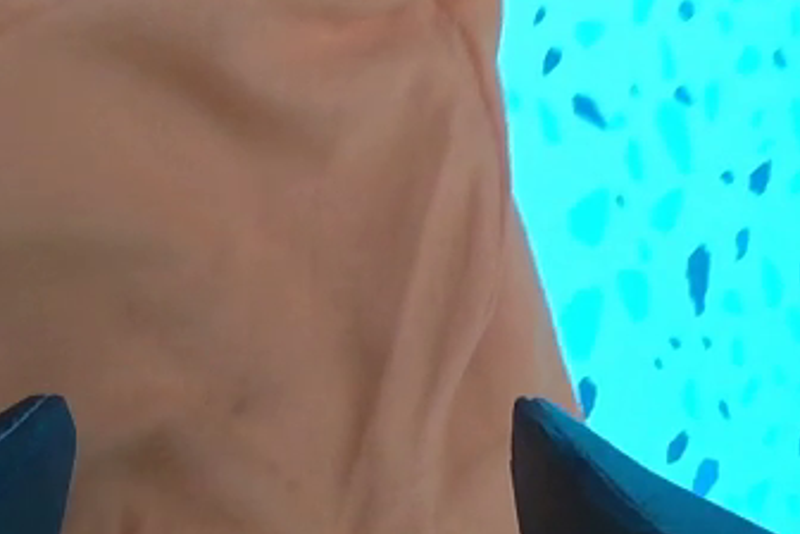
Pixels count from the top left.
Moving straight along its axis, the tool tip reaches the level of the orange fabric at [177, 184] after 0.057 metres.
Relative to my fingers, the orange fabric is on my left.
